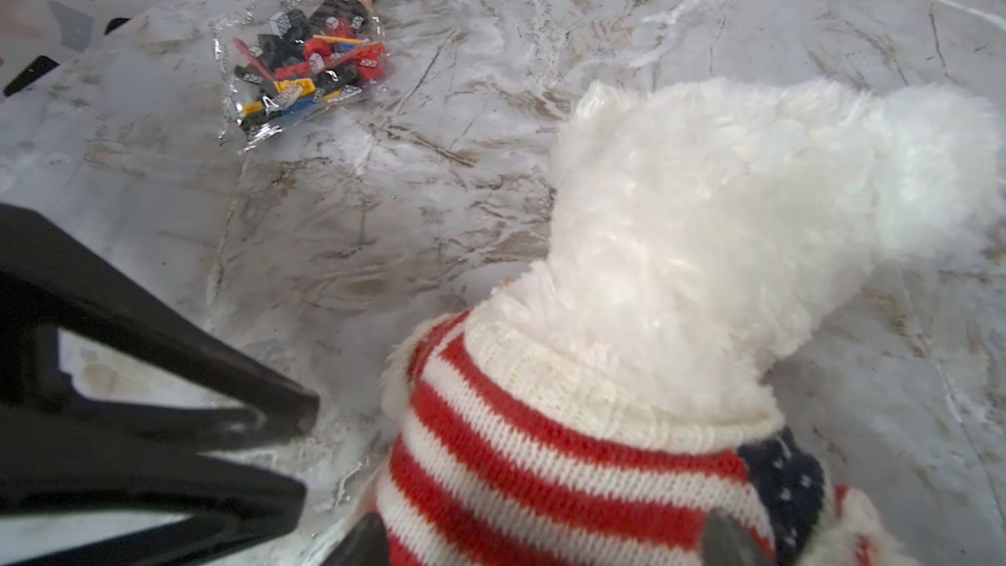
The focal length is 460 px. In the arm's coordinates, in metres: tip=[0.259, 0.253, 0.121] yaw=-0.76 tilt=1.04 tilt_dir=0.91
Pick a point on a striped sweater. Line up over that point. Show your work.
Striped sweater: pixel (544, 523)
Spot straight below the gripper: (550, 539)
Gap right in the picture ~ -0.001 m
Gap up in the picture ~ 0.003 m
Picture right, in the arm's axes = (cos(yaw), sin(yaw)) = (cos(-0.76), sin(-0.76)) = (0.725, -0.689)
Picture up, in the arm's axes = (-sin(yaw), cos(yaw)) = (0.689, 0.725)
Move = gap right * picture right + gap up * picture up = -0.001 * (0.725, -0.689) + 0.003 * (0.689, 0.725) = (0.001, 0.003) m
Target = tip + move = (0.259, 0.253) + (0.001, 0.003) = (0.260, 0.256) m
Length of the move = sqrt(0.001**2 + 0.003**2) = 0.003 m
Lined up already (within 0.02 m)? 0.003 < 0.02, so yes
